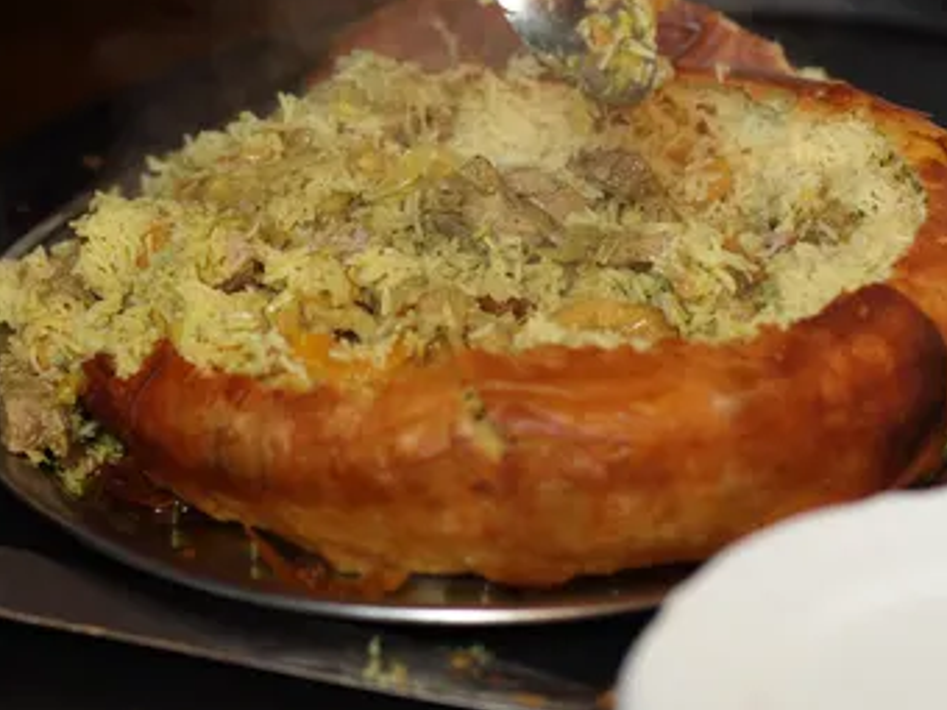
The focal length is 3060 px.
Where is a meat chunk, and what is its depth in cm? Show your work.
Position in the image: (486, 207)
Edges: (430, 193), (555, 226)
Apparent span = sqrt((555 - 430)**2 + (226 - 193)**2) = 129 px
True span ~ 3.7 cm
Distance from the camera = focal length * true span / apparent span = 3060 * 3.7 / 129 = 87.8 cm
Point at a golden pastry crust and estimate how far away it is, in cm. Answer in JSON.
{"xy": [591, 407], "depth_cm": 79.8}
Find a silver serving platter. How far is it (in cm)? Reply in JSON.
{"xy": [472, 597], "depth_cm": 81.2}
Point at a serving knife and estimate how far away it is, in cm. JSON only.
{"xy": [98, 597], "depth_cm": 80.2}
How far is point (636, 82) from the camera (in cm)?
95.8
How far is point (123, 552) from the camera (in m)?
0.820
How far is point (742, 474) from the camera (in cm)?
80.4
